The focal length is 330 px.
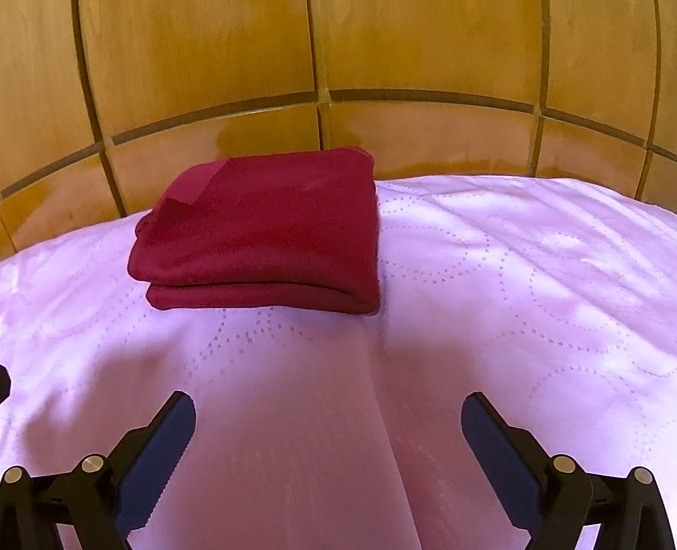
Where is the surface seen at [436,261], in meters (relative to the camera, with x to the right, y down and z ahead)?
(0.093, -0.013, 0.302)

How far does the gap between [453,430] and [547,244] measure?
0.916 feet

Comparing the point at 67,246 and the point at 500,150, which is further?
the point at 500,150

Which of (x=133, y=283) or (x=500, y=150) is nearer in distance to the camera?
(x=133, y=283)

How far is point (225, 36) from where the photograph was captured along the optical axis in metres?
0.371

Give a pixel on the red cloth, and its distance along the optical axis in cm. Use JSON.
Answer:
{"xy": [260, 232], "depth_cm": 27.2}

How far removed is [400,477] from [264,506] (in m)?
0.075

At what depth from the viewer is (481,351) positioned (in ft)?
0.709

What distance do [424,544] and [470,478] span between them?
46 mm

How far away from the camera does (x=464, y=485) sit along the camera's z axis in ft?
0.465

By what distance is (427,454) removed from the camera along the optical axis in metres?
0.160

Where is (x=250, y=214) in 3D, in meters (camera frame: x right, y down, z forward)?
(-0.081, -0.057, 0.295)

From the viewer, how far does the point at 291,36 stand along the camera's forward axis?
0.385 metres

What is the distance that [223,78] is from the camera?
41.4 centimetres

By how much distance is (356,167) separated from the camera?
0.386 m

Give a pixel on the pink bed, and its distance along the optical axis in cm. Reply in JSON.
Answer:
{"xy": [542, 322], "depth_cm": 23.2}

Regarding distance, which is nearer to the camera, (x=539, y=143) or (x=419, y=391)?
(x=419, y=391)

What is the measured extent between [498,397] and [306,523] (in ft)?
0.460

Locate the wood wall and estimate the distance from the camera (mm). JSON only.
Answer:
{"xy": [329, 30], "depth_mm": 382}

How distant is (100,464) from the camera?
0.183 feet
